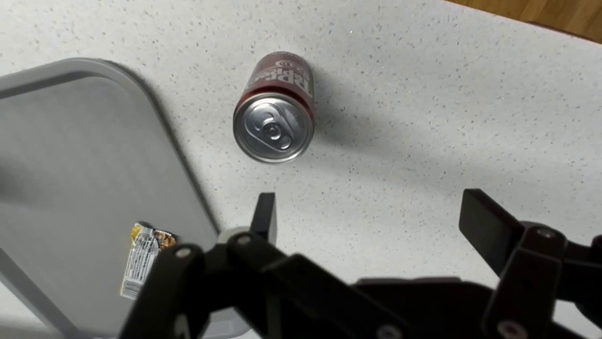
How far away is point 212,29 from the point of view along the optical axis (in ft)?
0.978

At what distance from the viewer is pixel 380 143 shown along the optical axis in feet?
1.159

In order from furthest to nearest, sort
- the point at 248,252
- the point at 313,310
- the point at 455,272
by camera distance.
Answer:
1. the point at 455,272
2. the point at 248,252
3. the point at 313,310

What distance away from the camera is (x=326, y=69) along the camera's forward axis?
0.315m

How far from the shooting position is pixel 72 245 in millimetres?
430

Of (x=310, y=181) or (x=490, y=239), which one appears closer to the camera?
(x=490, y=239)

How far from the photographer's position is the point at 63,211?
1.320 ft

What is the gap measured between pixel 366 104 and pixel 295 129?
124 millimetres

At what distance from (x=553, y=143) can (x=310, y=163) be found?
0.249 m

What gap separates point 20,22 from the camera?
0.298 metres

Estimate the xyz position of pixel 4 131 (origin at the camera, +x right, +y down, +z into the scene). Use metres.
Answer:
(-0.305, -0.035, 0.350)

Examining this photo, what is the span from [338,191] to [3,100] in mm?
347

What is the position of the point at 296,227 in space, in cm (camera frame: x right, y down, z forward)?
(-1.0, 7.5, 41.5)

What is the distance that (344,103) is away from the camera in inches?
13.05

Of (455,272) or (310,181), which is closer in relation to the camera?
(310,181)

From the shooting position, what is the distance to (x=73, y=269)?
1.486 feet

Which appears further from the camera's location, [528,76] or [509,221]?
[528,76]

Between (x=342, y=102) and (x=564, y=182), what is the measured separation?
263mm

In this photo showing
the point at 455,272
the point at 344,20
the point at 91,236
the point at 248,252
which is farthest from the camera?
the point at 455,272

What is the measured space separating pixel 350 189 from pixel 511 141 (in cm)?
17.1

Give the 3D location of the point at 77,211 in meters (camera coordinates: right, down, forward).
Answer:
(-0.265, 0.054, 0.402)

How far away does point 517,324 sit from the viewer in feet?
0.229

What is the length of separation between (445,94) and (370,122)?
0.074m
